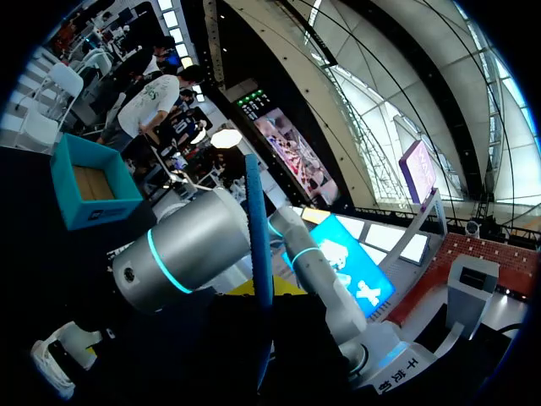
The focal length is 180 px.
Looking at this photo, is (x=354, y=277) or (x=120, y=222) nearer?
(x=120, y=222)

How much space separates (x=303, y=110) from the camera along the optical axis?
17.599 ft

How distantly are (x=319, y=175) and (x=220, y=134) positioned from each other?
378.6cm

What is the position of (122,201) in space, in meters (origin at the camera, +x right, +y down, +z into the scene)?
(-0.522, -0.019, 0.477)

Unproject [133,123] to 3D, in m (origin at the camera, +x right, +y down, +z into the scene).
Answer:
(-1.178, -0.731, 1.098)

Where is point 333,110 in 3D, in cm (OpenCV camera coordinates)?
(212.5, -318.9, 502.4)

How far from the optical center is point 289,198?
6.814 meters

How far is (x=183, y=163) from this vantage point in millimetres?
2313

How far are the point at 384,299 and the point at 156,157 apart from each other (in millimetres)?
2810

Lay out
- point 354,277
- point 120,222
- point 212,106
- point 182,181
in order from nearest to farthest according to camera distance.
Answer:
point 120,222 → point 354,277 → point 182,181 → point 212,106

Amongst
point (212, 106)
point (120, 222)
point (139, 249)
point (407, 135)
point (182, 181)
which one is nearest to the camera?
point (139, 249)

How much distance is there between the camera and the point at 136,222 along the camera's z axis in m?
0.687

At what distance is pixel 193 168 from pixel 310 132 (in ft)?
13.997

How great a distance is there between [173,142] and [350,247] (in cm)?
243.0

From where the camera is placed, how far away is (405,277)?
1.848 metres

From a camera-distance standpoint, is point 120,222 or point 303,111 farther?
point 303,111

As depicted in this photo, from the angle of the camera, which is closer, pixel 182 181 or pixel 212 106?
pixel 182 181

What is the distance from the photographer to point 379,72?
2.784m

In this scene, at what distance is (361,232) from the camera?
363.8cm

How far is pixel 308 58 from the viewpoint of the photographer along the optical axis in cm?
393.5

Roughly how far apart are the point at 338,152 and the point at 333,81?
2.413 m

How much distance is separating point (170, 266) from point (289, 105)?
656.5cm

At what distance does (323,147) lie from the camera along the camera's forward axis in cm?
588.0
